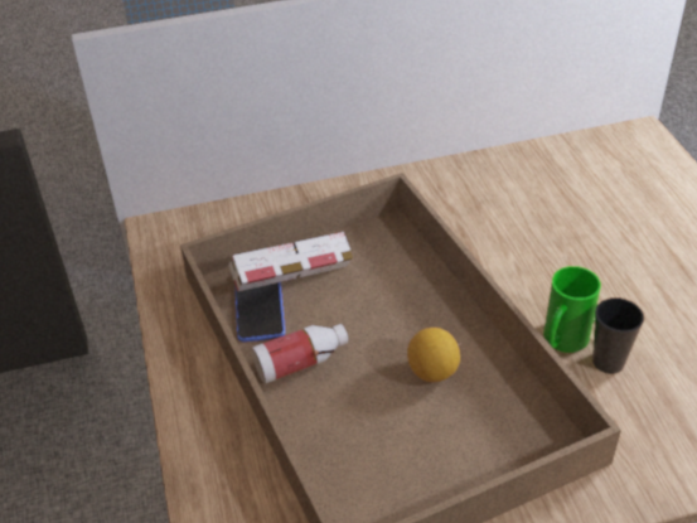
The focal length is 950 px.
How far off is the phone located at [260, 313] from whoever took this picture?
1.48 m
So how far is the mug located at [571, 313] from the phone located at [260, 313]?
0.47 m
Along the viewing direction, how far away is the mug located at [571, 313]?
1.36 m
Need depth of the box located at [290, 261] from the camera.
1.50 m
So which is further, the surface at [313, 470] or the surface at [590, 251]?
The surface at [590, 251]
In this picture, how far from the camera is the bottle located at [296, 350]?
1.37 m
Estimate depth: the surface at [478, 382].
1.38 m
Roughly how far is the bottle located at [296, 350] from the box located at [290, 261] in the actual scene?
0.18 m
